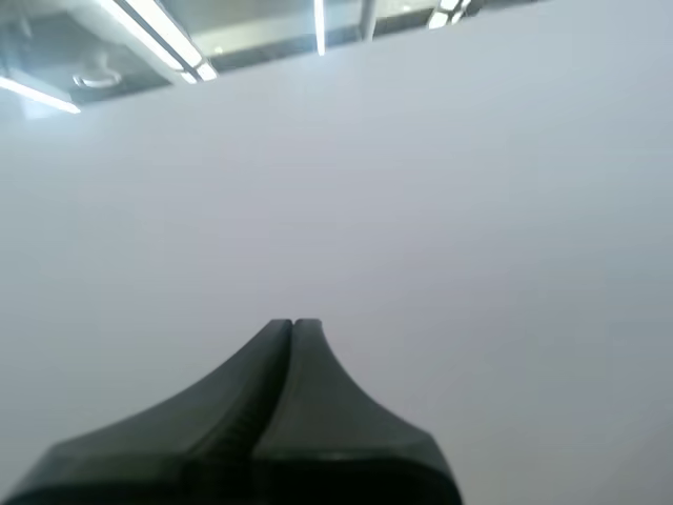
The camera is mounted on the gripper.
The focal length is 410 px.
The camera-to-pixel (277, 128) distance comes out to 39cm.
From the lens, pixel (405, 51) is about 39cm away.
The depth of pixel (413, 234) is 41cm.
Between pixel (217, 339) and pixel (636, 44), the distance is 50cm.
